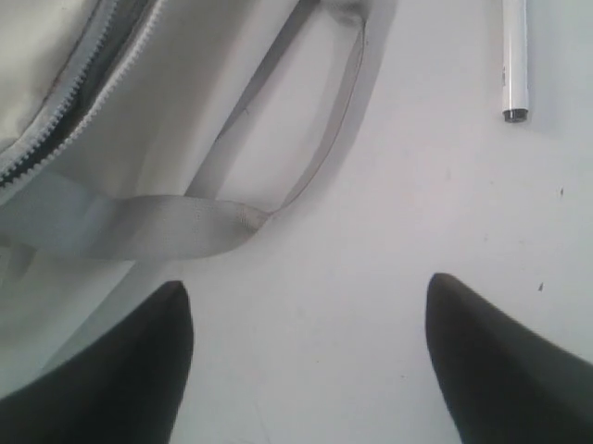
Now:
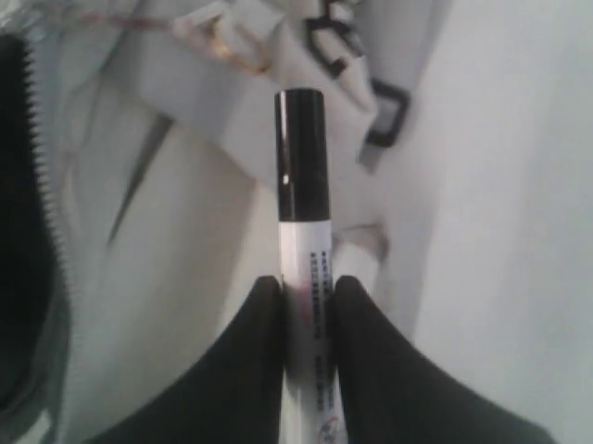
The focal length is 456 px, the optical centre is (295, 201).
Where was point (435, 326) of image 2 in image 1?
[388, 92]
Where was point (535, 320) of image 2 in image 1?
[459, 84]
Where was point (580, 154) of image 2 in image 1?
out of view
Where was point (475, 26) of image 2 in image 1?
out of view
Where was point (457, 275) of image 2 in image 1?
[407, 53]
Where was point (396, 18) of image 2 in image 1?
out of view
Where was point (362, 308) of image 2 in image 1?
on the gripper
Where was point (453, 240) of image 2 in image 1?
[406, 28]
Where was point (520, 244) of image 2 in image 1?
[452, 31]
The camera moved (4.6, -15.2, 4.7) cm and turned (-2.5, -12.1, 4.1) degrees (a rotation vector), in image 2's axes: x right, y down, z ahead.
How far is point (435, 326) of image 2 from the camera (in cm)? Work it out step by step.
Match in image 1: (388, 92)
Lens distortion: small
Corrected for the turn = (388, 92) rotated by (2.5, 12.1, -4.1) degrees = (487, 52)
Disparity in y = 52 - 326 = -274 px
Pixels from centre = 52 - 201 = -149 px
Depth = (focal length * move down - pixels from centre * move ahead) / disparity = (456 * (-15.2) - (-149) * 4.7) / (-274) = (-6931.2 - (-700.3)) / (-274) = -6230.9 / (-274) = 22.7 cm
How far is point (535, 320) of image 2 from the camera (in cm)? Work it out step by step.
Match in image 1: (459, 84)
Lens distortion: small
Corrected for the turn = (459, 84) rotated by (2.5, 12.1, -4.1) degrees = (571, 32)
Disparity in y = 32 - 320 = -288 px
Pixels from centre = 32 - 201 = -169 px
Depth = (focal length * move down - pixels from centre * move ahead) / disparity = (456 * (-15.2) - (-169) * 4.7) / (-288) = (-6931.2 - (-794.3)) / (-288) = -6136.9 / (-288) = 21.3 cm
